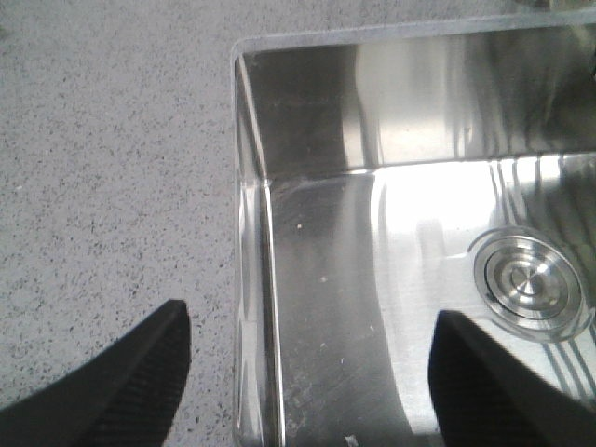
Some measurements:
Looking at this photo, would you say pixel (x=173, y=30) is nearer to the camera than the drain at (x=527, y=287)? (yes/no)
Yes
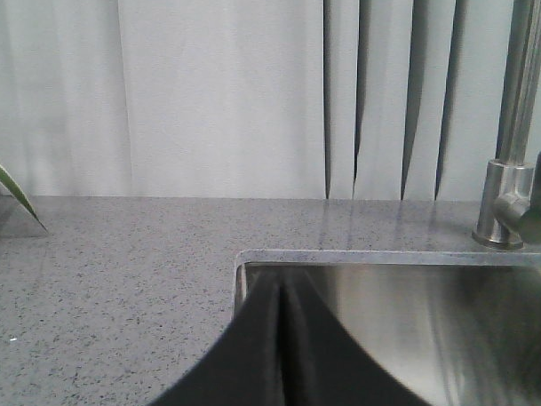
Looking at this photo, would you say pixel (x=50, y=112) is nearer to the camera than pixel (x=513, y=115)? (yes/no)
No
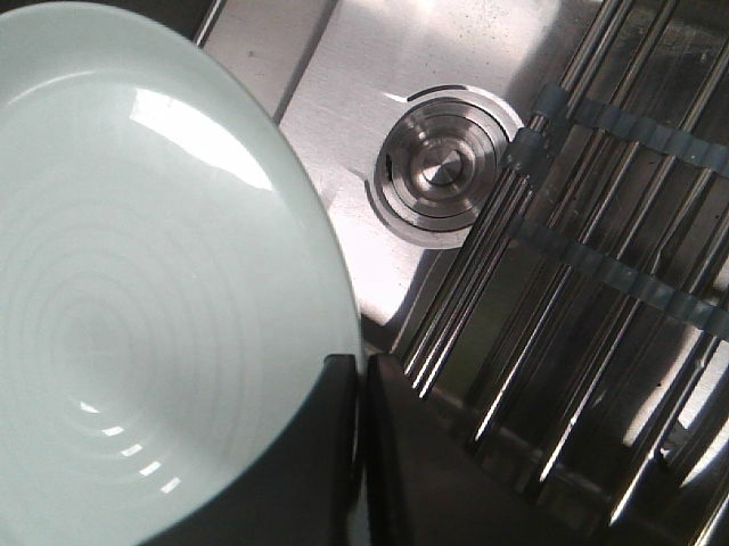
Looking at this photo, would you say pixel (x=403, y=471) is nearer to the camera than the plate at (x=147, y=286)? (yes/no)
Yes
